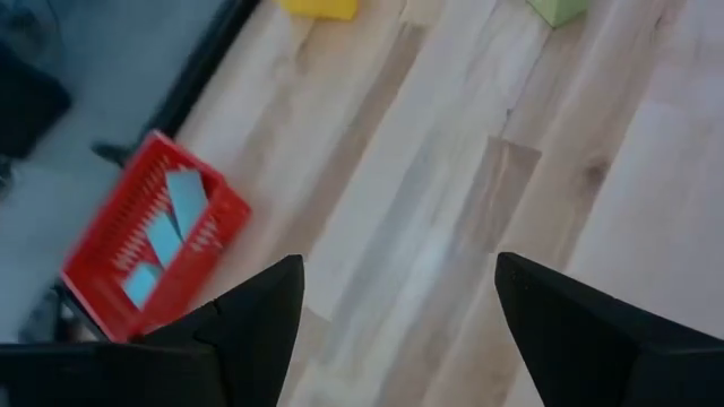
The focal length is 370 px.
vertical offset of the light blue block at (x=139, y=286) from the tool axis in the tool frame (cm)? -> The up/down offset of the light blue block at (x=139, y=286) from the tool axis, in gripper coordinates, is 12.2 centimetres down.
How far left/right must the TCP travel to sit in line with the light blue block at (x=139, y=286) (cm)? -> The side-to-side move that centers the gripper on the light blue block at (x=139, y=286) is 21.3 centimetres to the left.
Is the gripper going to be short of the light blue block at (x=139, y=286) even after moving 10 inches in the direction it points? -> No
